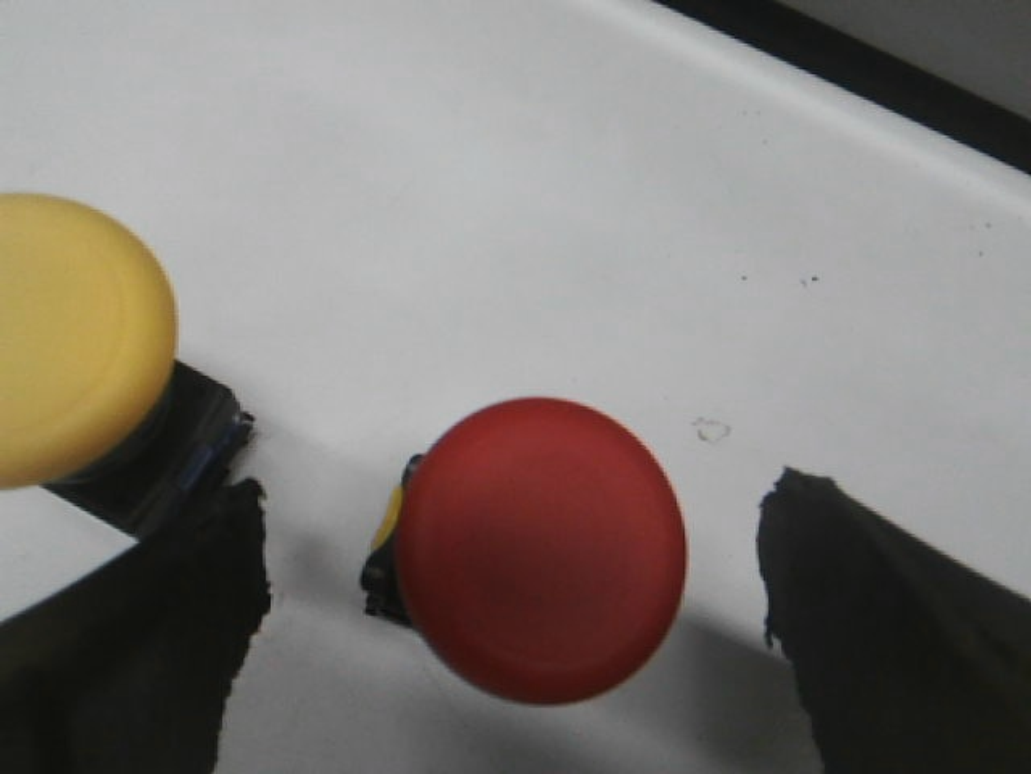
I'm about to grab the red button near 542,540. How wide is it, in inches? 1.5
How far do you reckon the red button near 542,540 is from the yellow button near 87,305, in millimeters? 64
